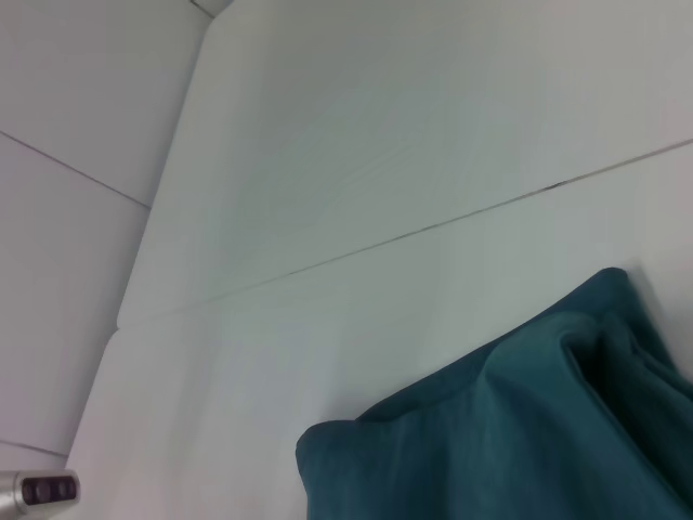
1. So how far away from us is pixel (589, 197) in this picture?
0.42 m.
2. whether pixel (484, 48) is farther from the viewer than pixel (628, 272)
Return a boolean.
True
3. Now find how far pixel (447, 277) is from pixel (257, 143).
0.42 m.
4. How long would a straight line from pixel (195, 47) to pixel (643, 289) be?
0.95 m.
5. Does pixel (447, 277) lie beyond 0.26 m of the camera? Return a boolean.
True
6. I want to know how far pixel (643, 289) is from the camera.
0.37 m.
